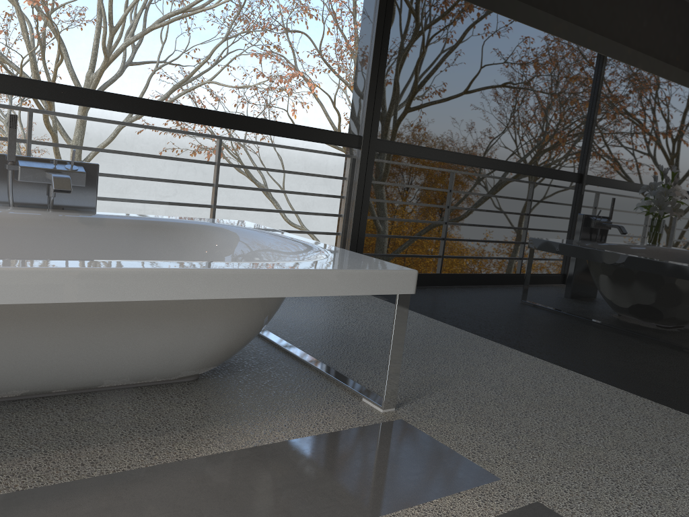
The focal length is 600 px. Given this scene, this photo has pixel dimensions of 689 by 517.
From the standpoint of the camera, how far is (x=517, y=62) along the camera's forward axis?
3.17m

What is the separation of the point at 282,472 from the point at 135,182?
3.74 m

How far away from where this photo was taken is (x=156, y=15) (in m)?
4.97

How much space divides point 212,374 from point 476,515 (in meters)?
1.14

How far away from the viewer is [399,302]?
2.02 metres

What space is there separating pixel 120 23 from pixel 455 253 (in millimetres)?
12972

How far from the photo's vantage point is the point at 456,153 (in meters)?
3.51

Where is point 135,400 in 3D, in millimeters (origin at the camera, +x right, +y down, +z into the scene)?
(-675, 477, 1926)

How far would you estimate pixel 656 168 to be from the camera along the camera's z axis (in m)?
2.56

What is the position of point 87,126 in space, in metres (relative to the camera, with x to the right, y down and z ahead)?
(-2.00, -0.98, 4.64)

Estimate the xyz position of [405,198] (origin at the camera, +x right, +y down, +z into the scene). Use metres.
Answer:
(0.39, -0.35, 3.86)

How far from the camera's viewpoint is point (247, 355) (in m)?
2.51

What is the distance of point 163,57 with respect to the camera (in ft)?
16.4

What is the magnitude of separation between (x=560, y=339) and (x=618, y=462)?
3.51ft

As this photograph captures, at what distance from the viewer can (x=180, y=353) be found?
75.9 inches

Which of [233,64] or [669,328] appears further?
[233,64]

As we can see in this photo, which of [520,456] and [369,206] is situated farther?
[369,206]

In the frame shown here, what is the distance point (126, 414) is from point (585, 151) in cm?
229

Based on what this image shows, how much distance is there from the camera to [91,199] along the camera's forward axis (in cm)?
269

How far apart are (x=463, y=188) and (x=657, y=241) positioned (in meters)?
1.16

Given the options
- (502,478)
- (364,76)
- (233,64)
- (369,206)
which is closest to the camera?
(502,478)

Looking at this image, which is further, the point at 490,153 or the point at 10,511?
the point at 490,153

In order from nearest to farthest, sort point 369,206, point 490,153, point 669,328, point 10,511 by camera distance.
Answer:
point 10,511 → point 669,328 → point 490,153 → point 369,206
